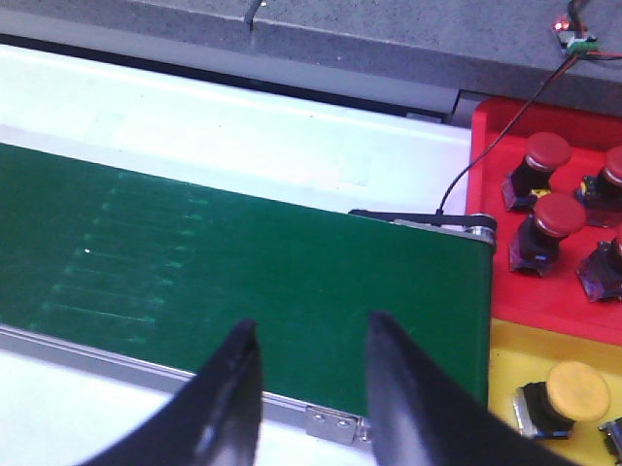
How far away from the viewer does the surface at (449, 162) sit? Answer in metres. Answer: 0.50 metres
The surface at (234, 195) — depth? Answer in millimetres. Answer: 385 millimetres
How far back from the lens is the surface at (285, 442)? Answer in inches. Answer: 14 inches
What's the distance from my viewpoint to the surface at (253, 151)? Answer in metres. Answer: 0.51 metres
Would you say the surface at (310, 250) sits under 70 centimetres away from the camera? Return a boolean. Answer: True
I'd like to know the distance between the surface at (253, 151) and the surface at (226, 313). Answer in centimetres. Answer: 22 centimetres
